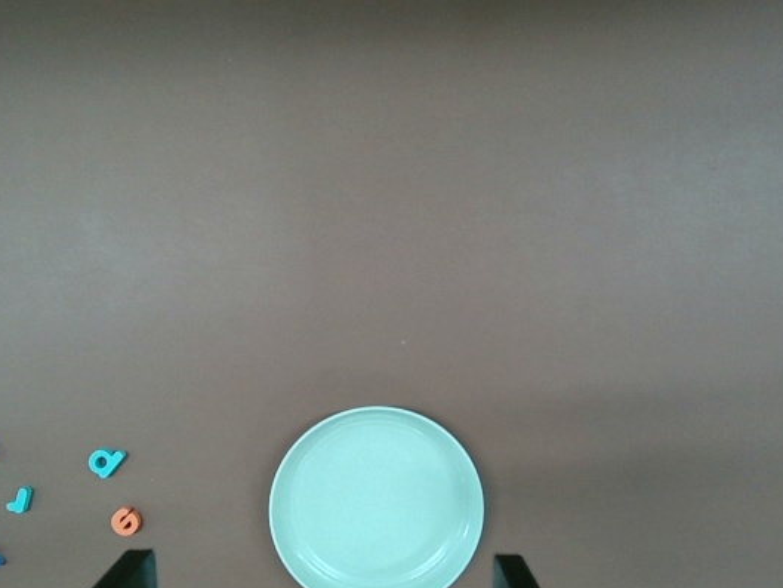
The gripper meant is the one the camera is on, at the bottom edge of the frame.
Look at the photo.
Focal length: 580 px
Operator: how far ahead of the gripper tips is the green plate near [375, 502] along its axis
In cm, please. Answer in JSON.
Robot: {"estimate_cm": 37.1}
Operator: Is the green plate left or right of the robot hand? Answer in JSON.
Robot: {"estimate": "right"}
